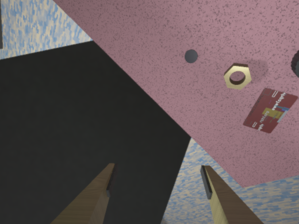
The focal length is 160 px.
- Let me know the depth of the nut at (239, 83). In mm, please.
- Approx. 271 mm.
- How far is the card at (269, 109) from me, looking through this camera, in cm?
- Approx. 28.2 cm.
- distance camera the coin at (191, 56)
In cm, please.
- Approx. 29.6 cm.
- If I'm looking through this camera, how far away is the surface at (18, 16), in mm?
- Approx. 1435 mm.
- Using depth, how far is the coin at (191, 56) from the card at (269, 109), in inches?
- Approx. 7.0 in.
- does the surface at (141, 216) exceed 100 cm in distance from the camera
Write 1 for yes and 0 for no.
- 0
